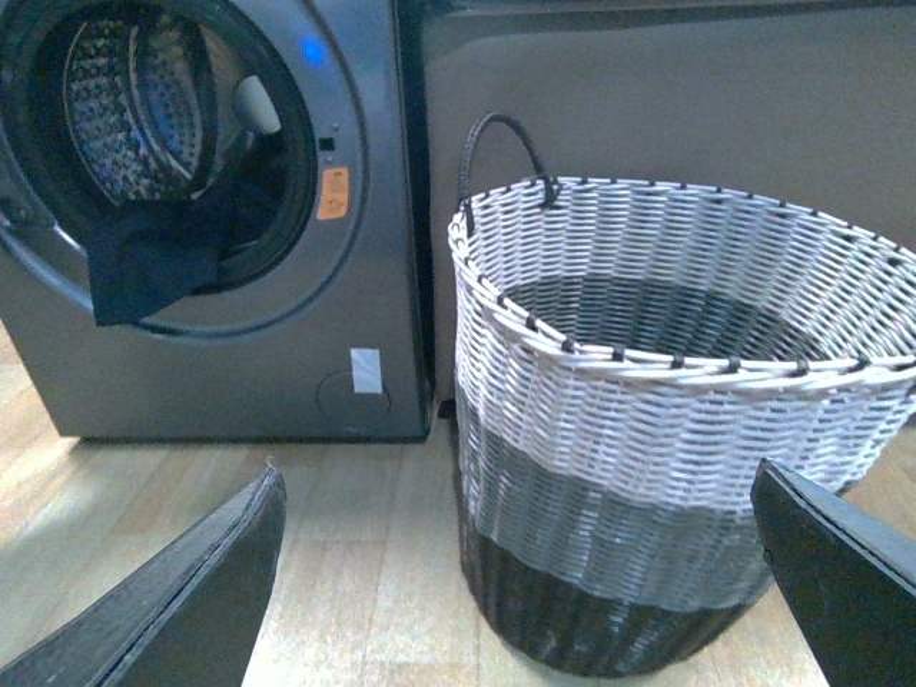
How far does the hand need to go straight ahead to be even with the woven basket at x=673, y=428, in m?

0.195 m in the pointing direction.

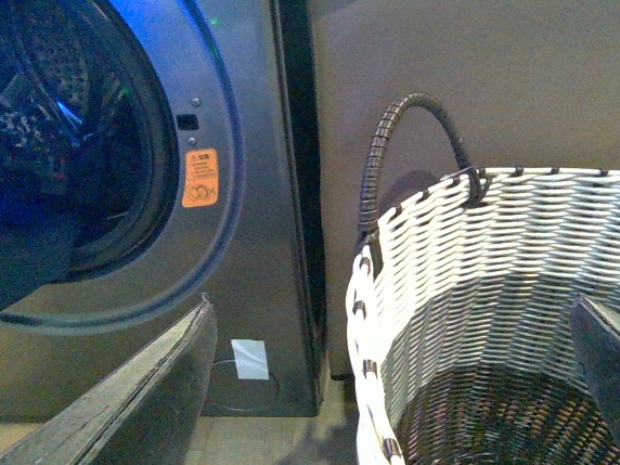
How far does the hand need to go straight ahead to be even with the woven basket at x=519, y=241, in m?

0.267 m in the pointing direction.

